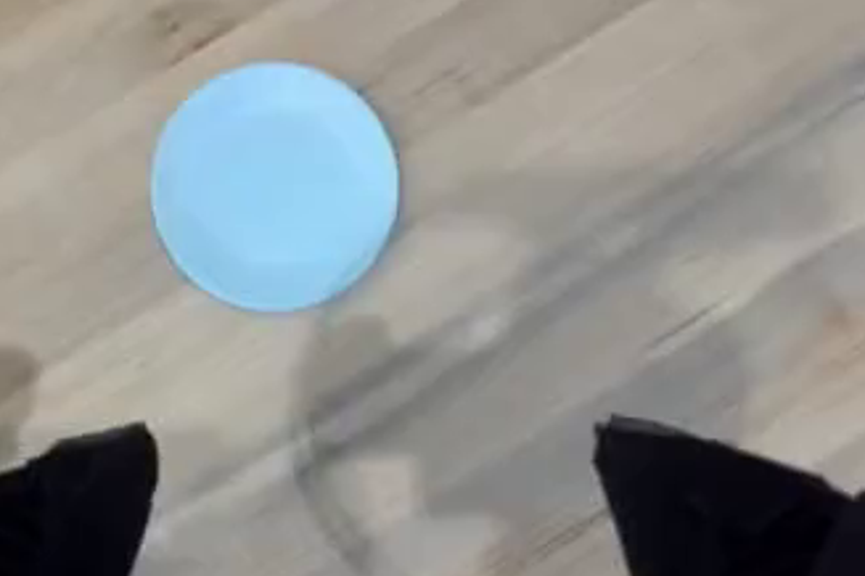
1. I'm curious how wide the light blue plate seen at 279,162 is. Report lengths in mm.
114 millimeters.
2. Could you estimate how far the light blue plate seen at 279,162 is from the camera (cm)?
45.0 centimeters.
